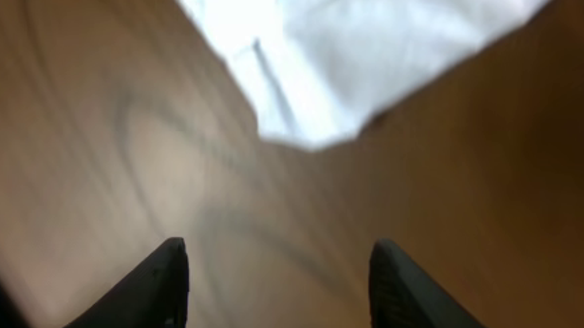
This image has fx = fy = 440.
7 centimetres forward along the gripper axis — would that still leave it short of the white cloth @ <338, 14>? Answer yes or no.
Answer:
yes
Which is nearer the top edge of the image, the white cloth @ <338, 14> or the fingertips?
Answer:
the white cloth @ <338, 14>
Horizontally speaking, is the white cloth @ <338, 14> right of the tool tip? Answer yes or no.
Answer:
yes
